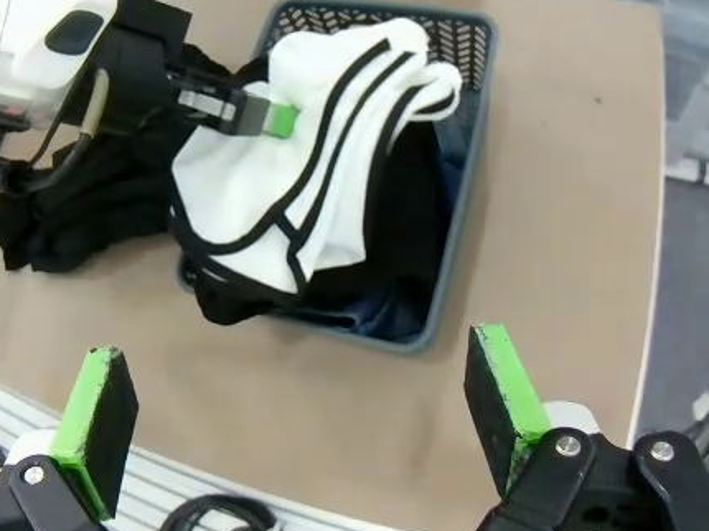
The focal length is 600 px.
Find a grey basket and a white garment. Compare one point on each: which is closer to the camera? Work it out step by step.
Grey basket: at (460, 35), depth ≈ 54.0 cm
White garment: at (361, 83), depth ≈ 42.1 cm
Comparison: 42.1 < 54.0
Closer: white garment
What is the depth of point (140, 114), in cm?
34.5
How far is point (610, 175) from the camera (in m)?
0.553
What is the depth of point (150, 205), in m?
0.635
